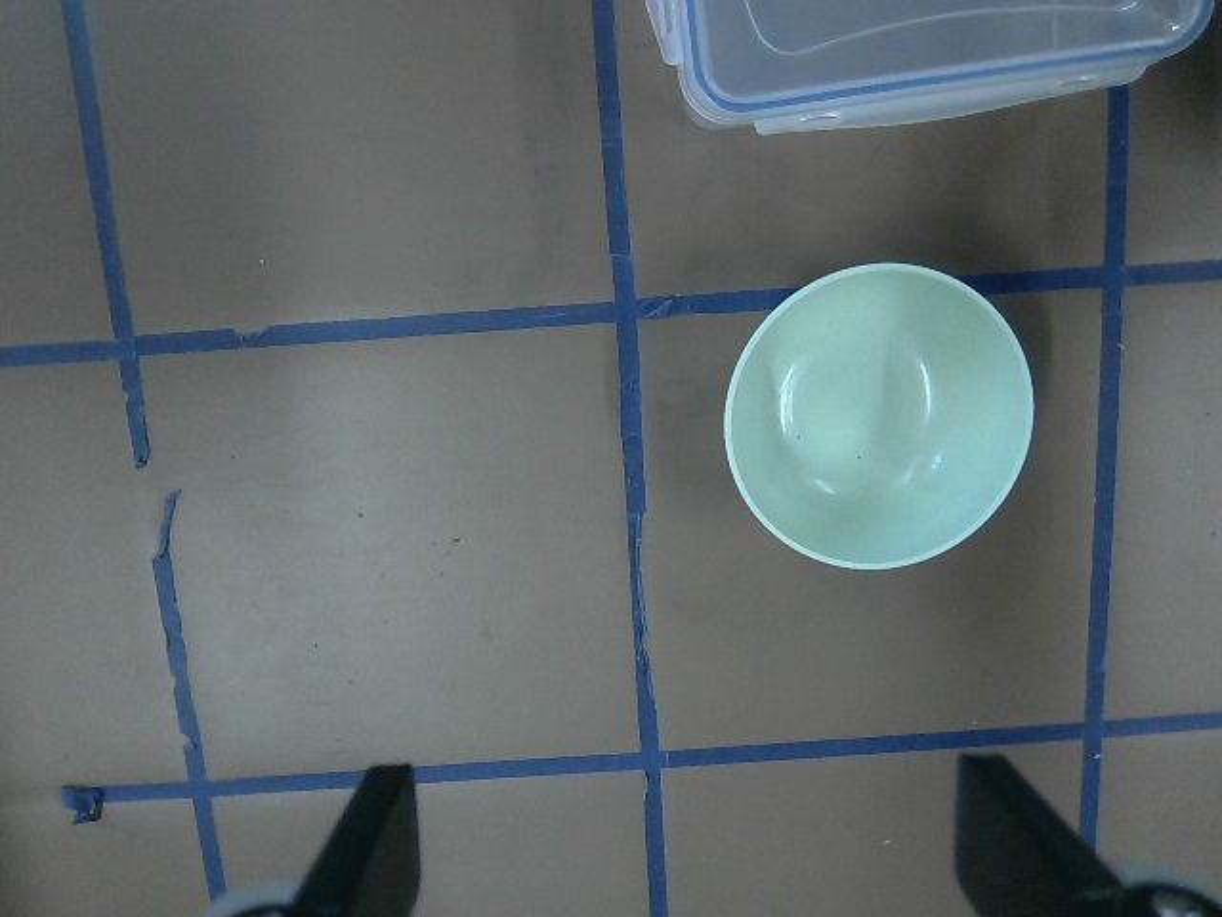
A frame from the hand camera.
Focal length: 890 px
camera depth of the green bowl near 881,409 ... 44.3 cm
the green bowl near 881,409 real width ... 13.5 cm
